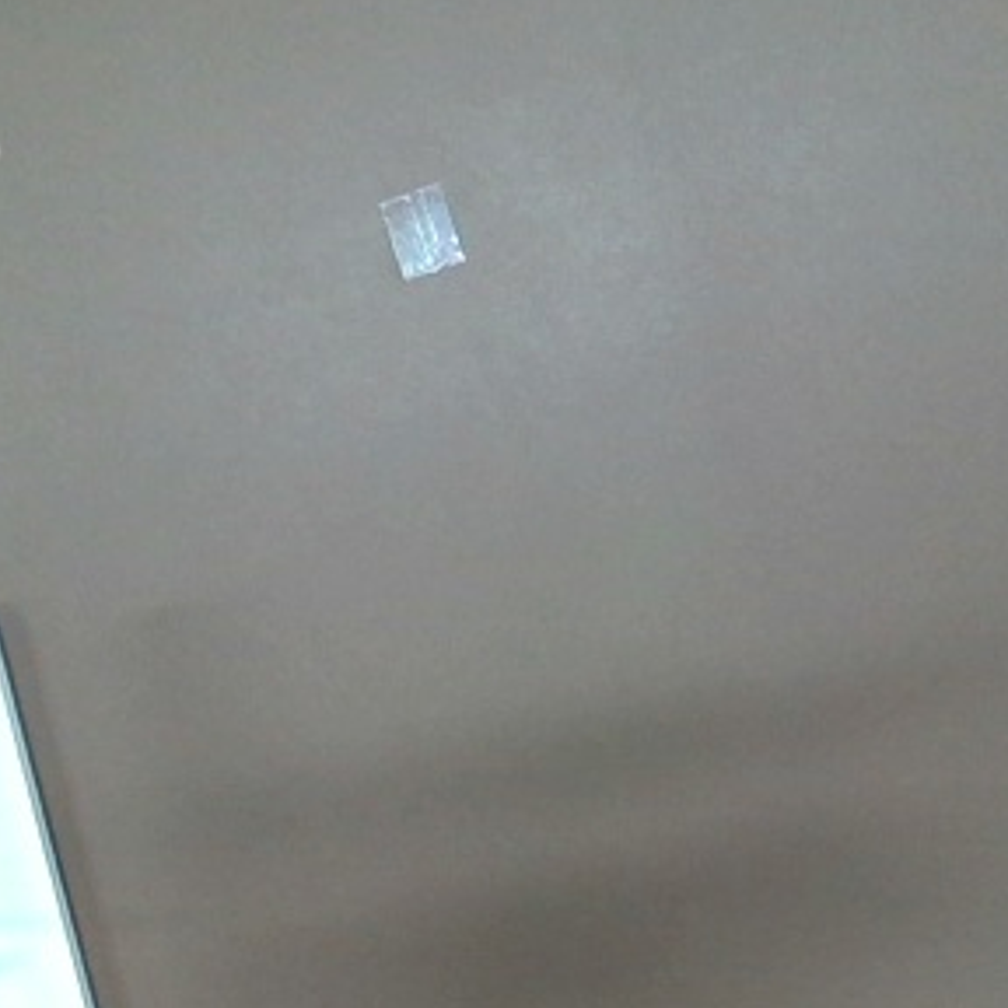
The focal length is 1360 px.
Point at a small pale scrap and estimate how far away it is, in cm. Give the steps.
Position in the image: (418, 218)
Edge pixels: (408, 192), (435, 272)
Size in pixels = √((435 − 408)² + (272 − 192)²) = 84 px
True size ≈ 3.1 cm
Distance = focal length × true size ÷ size in pixels = 1360 × 3.1 ÷ 84 = 50.2 cm
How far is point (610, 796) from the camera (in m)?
0.536
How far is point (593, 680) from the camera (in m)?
0.529
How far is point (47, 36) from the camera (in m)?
0.498
